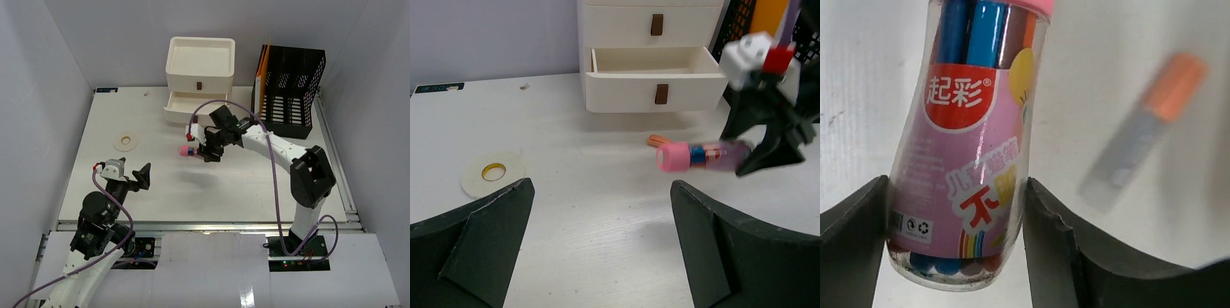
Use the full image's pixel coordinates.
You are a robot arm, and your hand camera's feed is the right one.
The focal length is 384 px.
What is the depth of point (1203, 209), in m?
0.29
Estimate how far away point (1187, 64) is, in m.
0.26
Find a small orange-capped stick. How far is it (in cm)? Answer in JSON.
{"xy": [1144, 129], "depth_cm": 27.1}
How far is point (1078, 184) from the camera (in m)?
0.27
